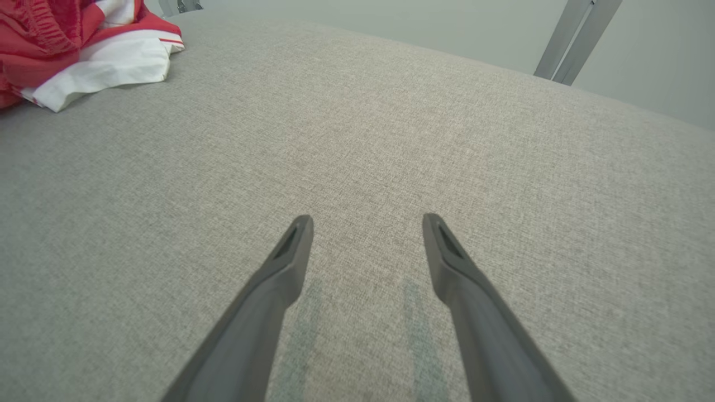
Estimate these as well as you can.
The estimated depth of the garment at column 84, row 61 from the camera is 25 centimetres.
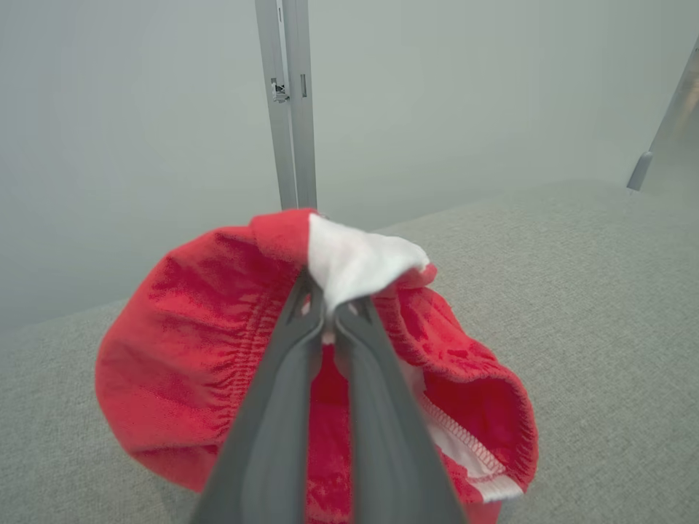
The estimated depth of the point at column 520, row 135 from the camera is 86 centimetres.
